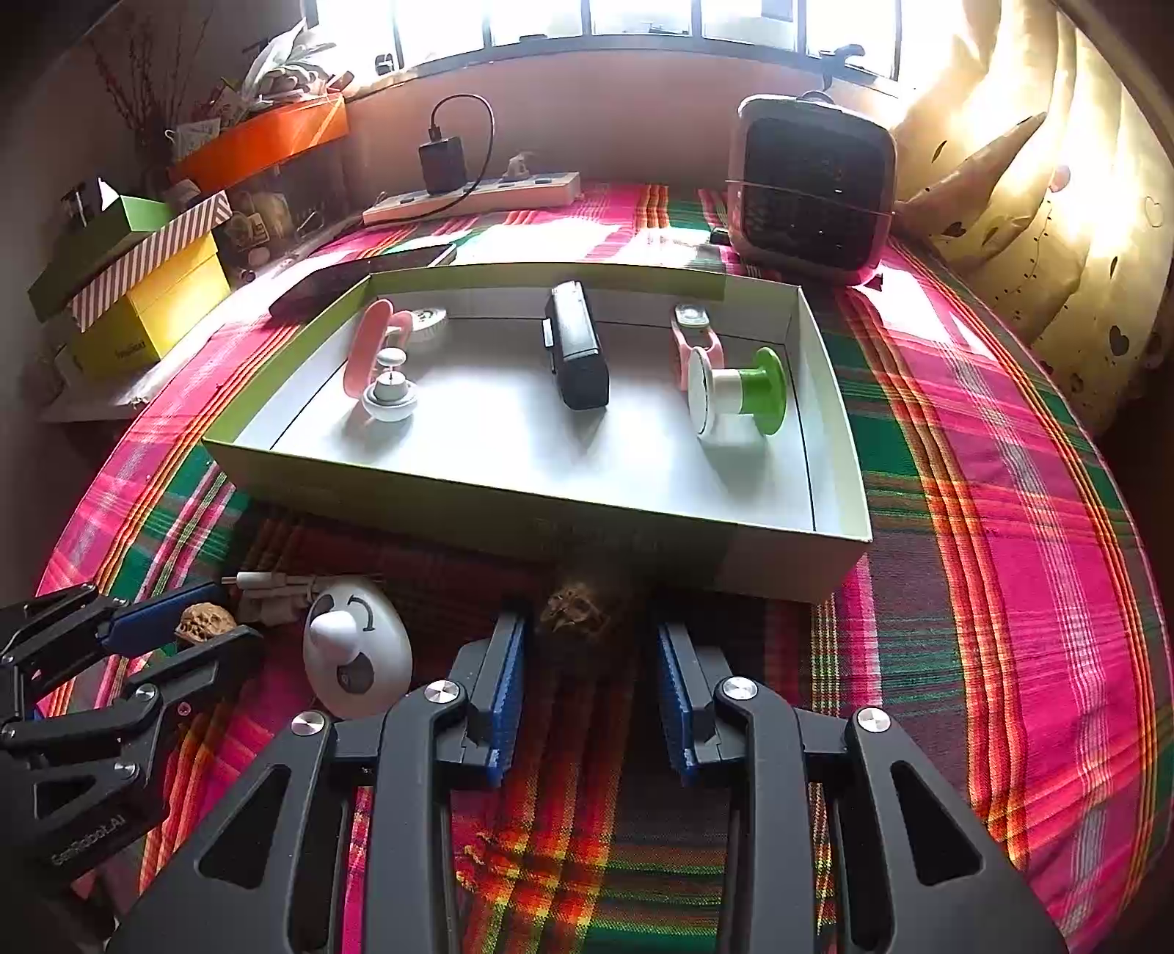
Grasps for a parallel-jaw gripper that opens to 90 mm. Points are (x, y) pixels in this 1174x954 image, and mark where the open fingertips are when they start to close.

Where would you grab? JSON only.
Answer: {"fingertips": [[740, 492], [742, 365]]}

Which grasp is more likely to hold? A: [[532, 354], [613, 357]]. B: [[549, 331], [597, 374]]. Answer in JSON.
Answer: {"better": "A", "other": "too_narrow"}

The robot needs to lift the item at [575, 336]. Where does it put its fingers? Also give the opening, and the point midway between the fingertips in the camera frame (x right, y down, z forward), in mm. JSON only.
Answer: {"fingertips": [[523, 365], [618, 354]], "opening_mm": 43, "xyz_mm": [-6, -60, 199]}

